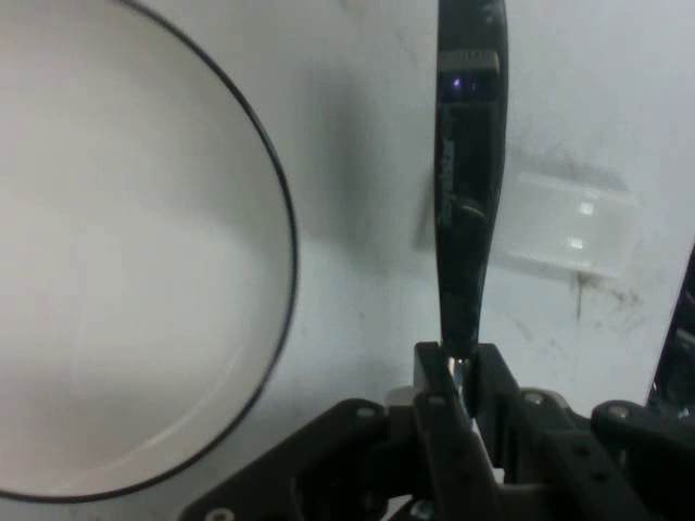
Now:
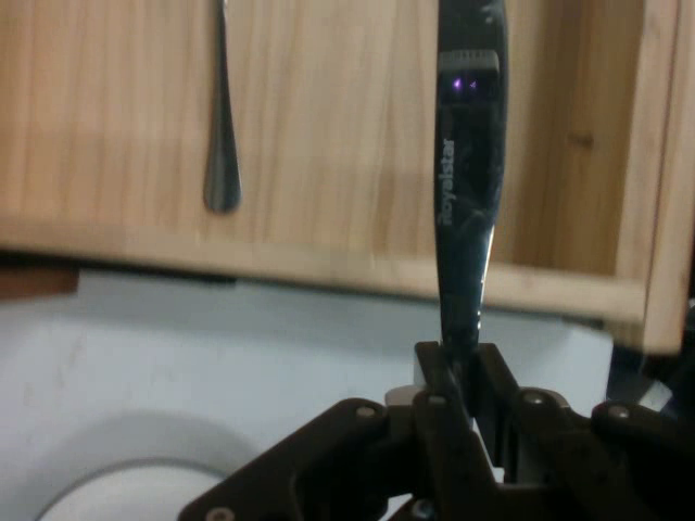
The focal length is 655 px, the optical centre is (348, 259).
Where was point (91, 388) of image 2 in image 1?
out of view
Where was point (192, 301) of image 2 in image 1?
out of view
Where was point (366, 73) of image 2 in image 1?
out of view
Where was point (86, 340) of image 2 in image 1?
out of view
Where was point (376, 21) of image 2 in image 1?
out of view
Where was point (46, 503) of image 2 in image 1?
out of view
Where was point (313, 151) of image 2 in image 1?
out of view
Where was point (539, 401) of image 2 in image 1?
on the gripper
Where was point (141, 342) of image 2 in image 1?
out of view
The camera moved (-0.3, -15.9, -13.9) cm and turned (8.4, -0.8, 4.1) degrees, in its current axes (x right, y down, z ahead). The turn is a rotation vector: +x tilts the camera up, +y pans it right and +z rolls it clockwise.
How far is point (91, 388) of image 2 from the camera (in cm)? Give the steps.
In image 1: out of view, so can't triangulate
Depth ≈ 39.9 cm
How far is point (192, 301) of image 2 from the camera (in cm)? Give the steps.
In image 1: out of view, so can't triangulate
Depth ≈ 40.2 cm
